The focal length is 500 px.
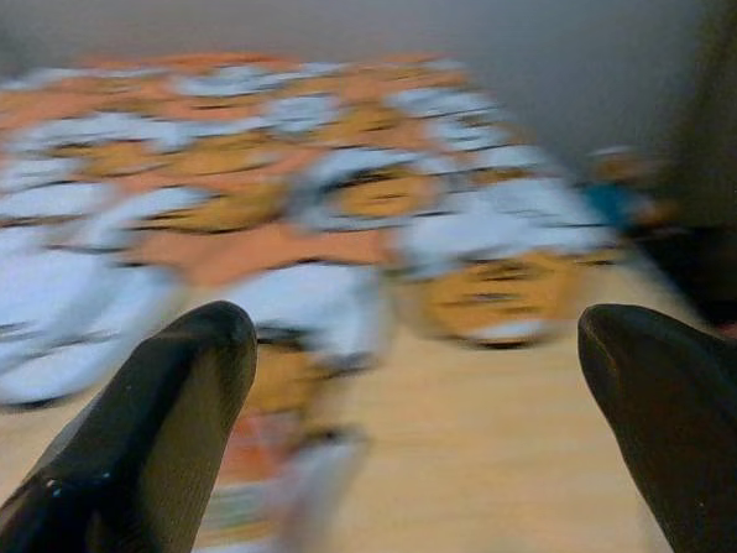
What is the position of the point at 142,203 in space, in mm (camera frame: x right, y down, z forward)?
(-208, -67, 469)

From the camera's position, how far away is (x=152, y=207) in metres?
0.461

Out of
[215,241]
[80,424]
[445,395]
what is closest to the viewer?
[80,424]

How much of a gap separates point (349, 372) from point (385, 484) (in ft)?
0.234

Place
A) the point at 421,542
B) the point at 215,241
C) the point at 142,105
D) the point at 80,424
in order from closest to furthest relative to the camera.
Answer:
the point at 80,424
the point at 421,542
the point at 215,241
the point at 142,105

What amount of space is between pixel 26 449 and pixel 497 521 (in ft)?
0.749

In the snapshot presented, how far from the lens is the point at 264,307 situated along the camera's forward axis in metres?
0.331

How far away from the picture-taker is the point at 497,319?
324mm

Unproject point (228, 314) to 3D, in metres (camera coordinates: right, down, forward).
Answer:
(-0.027, 0.007, 0.098)

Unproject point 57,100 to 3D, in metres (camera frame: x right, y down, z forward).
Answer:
(-0.486, -0.274, 0.798)

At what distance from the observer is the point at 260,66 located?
897mm

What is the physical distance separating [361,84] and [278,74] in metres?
0.154

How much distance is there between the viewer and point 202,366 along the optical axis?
77mm

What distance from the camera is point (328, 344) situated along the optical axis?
307 millimetres

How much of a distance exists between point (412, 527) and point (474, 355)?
0.111m

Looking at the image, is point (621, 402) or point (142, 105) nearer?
point (621, 402)

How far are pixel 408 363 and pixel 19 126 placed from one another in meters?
0.732

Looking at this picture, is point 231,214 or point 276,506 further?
point 231,214

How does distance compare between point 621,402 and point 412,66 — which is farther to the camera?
point 412,66

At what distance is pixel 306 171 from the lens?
0.515 m

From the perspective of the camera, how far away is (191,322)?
9.0cm

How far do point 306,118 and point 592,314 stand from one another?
26.30 inches

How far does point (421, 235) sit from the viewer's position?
40.5 cm
